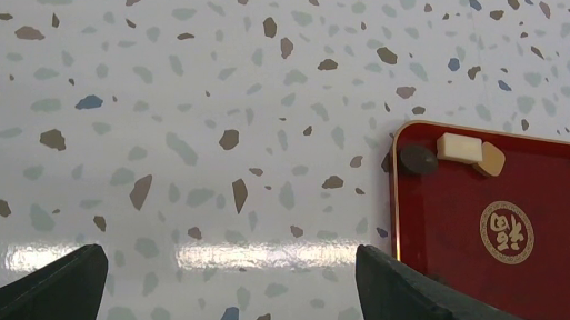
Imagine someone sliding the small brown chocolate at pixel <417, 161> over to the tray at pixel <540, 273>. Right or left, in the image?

Right.

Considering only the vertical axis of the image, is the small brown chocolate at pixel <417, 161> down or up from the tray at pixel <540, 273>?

Up.

